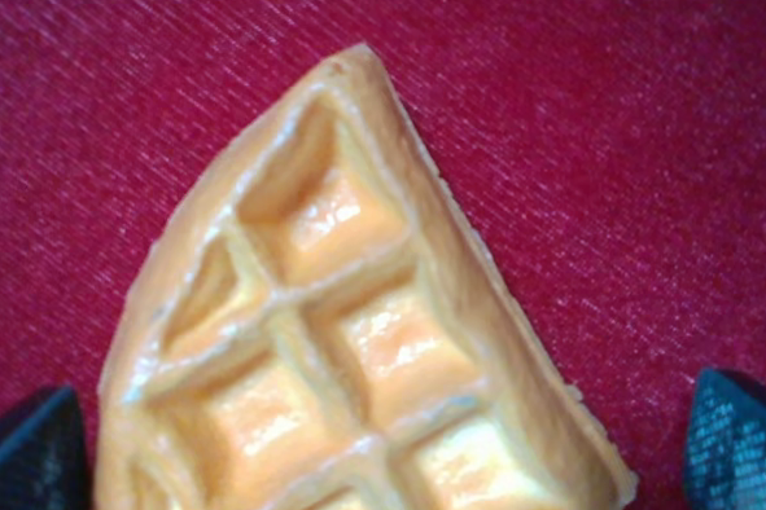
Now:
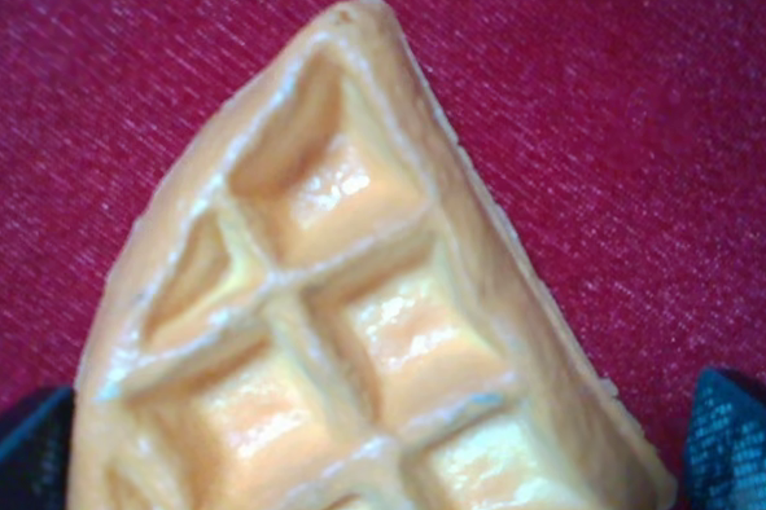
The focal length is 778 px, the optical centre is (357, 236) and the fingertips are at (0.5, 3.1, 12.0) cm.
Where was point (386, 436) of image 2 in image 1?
[375, 434]
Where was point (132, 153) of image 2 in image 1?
[147, 183]
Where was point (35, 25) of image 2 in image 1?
[59, 67]
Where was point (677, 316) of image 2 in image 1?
[639, 329]
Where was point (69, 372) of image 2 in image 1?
[87, 380]
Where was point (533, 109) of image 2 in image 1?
[508, 143]
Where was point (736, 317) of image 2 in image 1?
[693, 331]
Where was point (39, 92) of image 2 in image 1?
[63, 128]
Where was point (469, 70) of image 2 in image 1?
[450, 108]
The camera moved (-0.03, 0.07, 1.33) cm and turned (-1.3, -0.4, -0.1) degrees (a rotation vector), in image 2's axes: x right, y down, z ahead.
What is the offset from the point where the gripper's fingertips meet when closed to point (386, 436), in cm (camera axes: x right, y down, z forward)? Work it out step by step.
Same point in image 1: (375, 434)
Lens distortion: small
Corrected for the turn = (375, 434) rotated by (1.3, 0.4, 0.1) degrees = (380, 415)
Parallax in y = 415 - 436 = -21 px
Pixels from centre = 415 - 236 = 179 px
Depth = (focal length * move down - pixels from centre * move ahead) / parallax = (778 * 0.07 - 179 * 1.33) / (-21) = (54.46 - 238.07) / (-21) = -183.61 / (-21) = 8.7 cm
Right of the camera = (x - centre x) * depth / focal length = (386 - 357) * 8.7 / 778 = 0.3 cm
Down from the camera = (y - centre y) * depth / focal length = (436 - 236) * 8.7 / 778 = 2.2 cm
Offset = (right, down, depth) - fingertips = (0.3, 2.2, 8.7) - (0.5, 3.1, 12.0) = (-0.2, -0.9, -3.3) cm
Between the fingers? no
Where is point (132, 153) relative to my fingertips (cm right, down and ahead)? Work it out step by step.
Same point in image 1: (147, 183)
Lens distortion: small
Corrected for the turn = (147, 183) rotated by (1.3, 0.4, 0.1) degrees = (153, 165)
Parallax in x = 153 - 132 = 21 px
Pixels from centre = 153 - 357 = -204 px
Depth = (focal length * move right - pixels from centre * move ahead) / parallax = (778 * (-0.03) - (-204) * 1.33) / 21 = (-23.34 - (-271.32)) / 21 = 247.98 / 21 = 11.8 cm
Right of the camera = (x - centre x) * depth / focal length = (132 - 357) * 11.8 / 778 = -3.4 cm
Down from the camera = (y - centre y) * depth / focal length = (153 - 236) * 11.8 / 778 = -1.3 cm
Offset = (right, down, depth) - fingertips = (-3.4, -1.3, 11.8) - (0.5, 3.1, 12.0) = (-3.9, -4.4, -0.2) cm
Between the fingers? no
